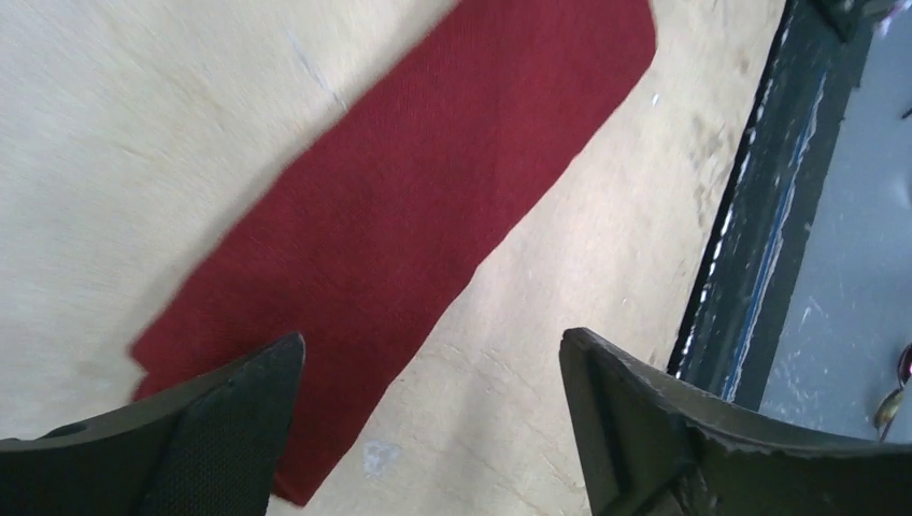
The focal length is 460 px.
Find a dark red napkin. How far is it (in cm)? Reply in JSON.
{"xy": [350, 257], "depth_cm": 16.4}
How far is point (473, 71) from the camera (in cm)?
18.0
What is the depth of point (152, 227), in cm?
15.2
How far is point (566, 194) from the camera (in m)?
0.25
